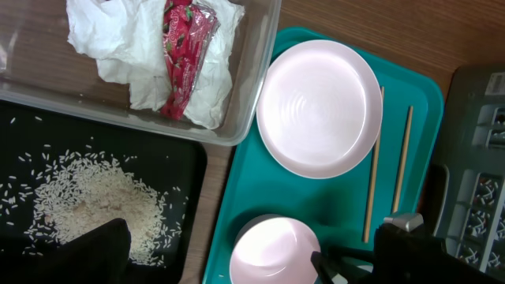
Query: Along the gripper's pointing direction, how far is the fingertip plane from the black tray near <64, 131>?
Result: About 7.8 in, forward only.
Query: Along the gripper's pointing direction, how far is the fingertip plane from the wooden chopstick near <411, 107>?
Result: About 12.4 in, forward only.
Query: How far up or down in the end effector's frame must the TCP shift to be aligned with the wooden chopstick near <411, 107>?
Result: You'd move 2.1 in down.
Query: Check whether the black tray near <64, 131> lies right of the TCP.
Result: no
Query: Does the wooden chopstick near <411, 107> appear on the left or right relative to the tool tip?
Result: Hmm, right.
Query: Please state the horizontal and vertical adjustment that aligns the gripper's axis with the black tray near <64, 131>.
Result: Move 8.6 in left and 1.8 in down.
